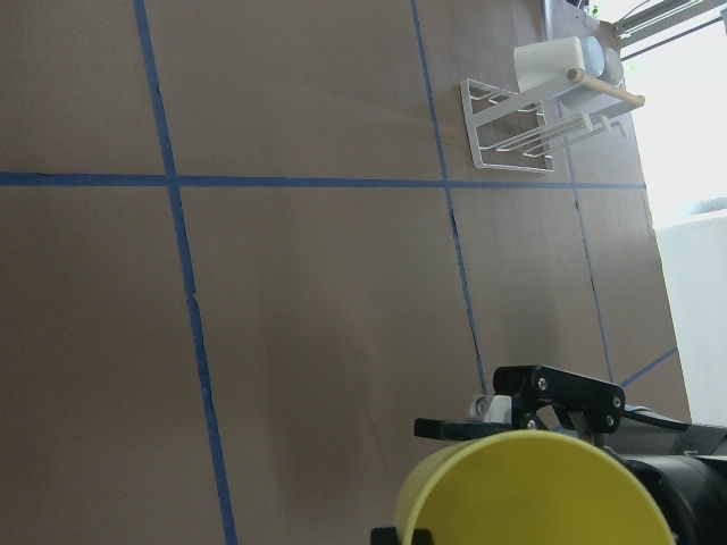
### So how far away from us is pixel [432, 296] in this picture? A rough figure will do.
About 680 mm

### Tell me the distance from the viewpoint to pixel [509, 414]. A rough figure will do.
About 240 mm

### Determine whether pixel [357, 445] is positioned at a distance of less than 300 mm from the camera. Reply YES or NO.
NO

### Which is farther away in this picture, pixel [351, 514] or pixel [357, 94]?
Pixel [357, 94]

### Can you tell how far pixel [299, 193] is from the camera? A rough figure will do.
About 556 mm

